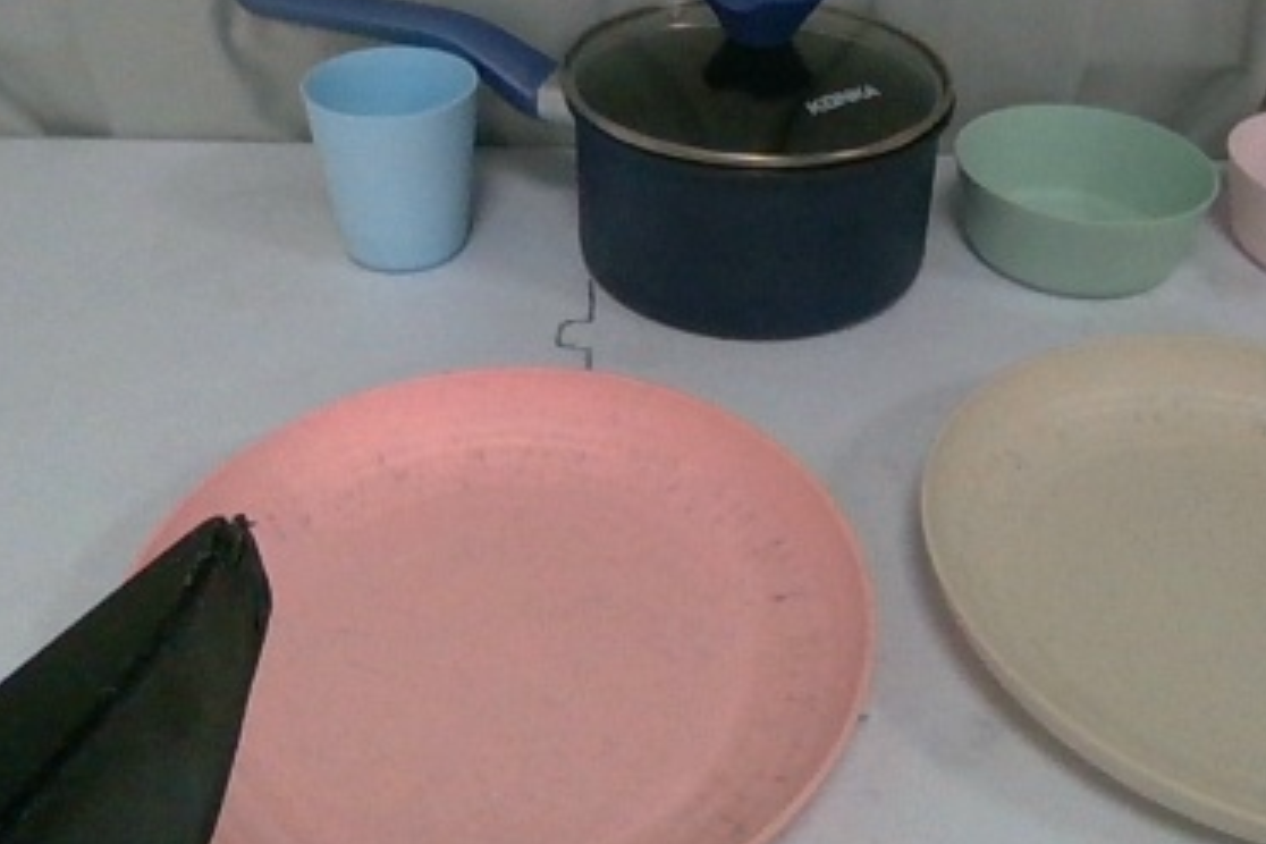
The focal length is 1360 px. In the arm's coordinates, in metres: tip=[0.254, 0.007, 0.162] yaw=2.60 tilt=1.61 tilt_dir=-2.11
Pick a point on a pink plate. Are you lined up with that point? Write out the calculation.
Pink plate: pixel (518, 644)
Where the gripper would land, going straight down: below the picture
Error right in the picture ≈ -0.045 m
Error up in the picture ≈ 0.239 m
Picture right, in the arm's axes = (cos(yaw), sin(yaw)) = (cos(2.60), sin(2.60)) = (-0.857, 0.516)
Picture up, in the arm's axes = (-sin(yaw), cos(yaw)) = (-0.516, -0.857)
Move = error right · picture right + error up · picture up = -0.045 · (-0.857, 0.516) + 0.239 · (-0.516, -0.857) = (-0.085, -0.228) m
New position = tip + move = (0.254, 0.007) + (-0.085, -0.228) = (0.169, -0.221) m
Length of the move = √((-0.085)² + (-0.228)²) = 0.243 m
Lined up (within 0.02 m)? 0.243 ≥ 0.02, so no
